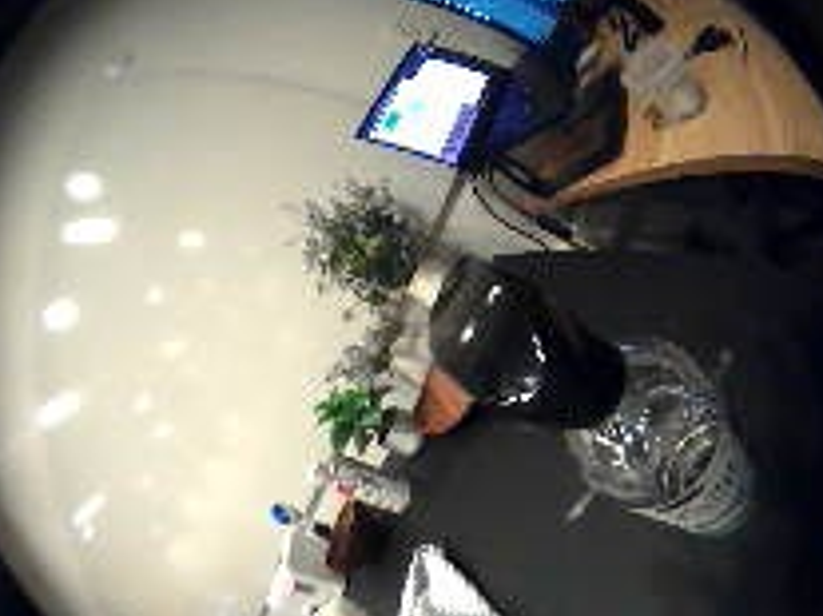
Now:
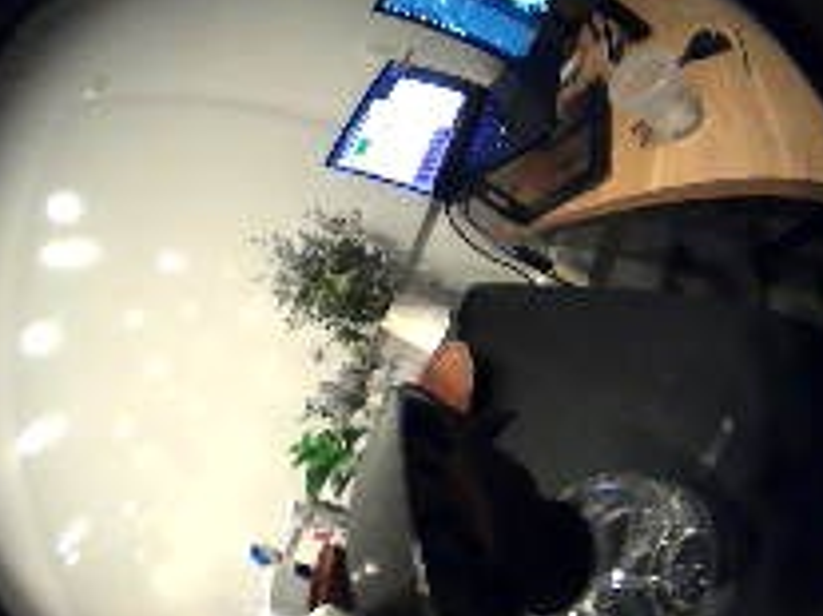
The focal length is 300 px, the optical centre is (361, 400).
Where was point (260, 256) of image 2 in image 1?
[292, 222]
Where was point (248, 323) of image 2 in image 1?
[271, 294]
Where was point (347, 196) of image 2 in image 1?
[377, 166]
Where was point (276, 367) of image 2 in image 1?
[300, 333]
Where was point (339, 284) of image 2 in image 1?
[369, 248]
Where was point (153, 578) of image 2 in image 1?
[170, 545]
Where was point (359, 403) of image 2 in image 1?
[383, 366]
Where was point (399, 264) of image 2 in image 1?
[425, 233]
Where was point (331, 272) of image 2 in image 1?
[362, 236]
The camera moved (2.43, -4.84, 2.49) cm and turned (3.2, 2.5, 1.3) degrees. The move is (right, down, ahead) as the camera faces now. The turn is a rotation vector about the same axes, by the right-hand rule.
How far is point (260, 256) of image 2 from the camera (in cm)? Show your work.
Same point in image 1: (292, 222)
Lens distortion: too large to triangulate
Estimated depth ≈ 65.1 cm
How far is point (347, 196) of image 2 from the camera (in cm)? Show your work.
Same point in image 1: (377, 166)
Lens distortion: too large to triangulate
Estimated depth ≈ 61.1 cm
